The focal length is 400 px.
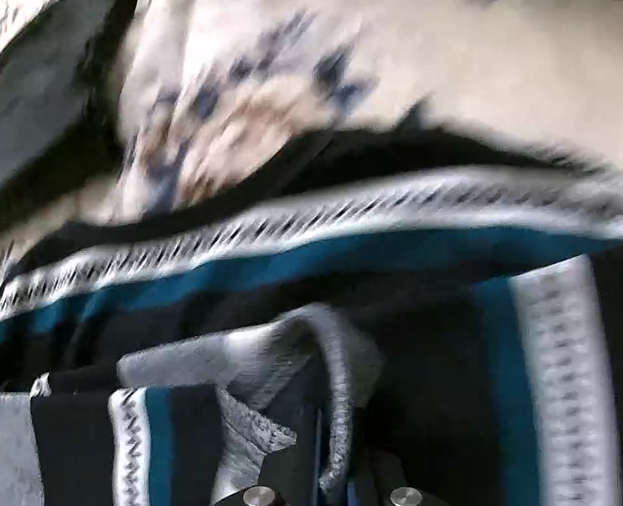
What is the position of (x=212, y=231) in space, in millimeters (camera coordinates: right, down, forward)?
(-51, -12, 202)

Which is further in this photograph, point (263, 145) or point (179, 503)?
point (263, 145)

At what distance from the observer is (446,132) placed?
0.172m

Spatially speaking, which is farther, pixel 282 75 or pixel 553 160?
pixel 282 75

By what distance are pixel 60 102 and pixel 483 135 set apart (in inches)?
11.64

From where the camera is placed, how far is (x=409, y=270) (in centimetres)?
16.3

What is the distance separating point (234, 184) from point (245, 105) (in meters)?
0.059

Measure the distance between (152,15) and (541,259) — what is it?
1.185ft

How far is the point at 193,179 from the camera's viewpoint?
8.88 inches

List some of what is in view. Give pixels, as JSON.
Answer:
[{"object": "grey cuff", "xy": [340, 388]}]

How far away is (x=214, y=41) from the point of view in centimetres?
25.9

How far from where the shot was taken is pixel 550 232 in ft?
0.486

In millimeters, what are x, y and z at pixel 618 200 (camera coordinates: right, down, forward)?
(137, -30, 141)

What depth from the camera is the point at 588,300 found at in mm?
133

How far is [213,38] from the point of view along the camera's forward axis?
26.1cm

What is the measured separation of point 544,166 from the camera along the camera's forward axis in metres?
0.154

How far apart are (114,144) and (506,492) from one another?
312 millimetres
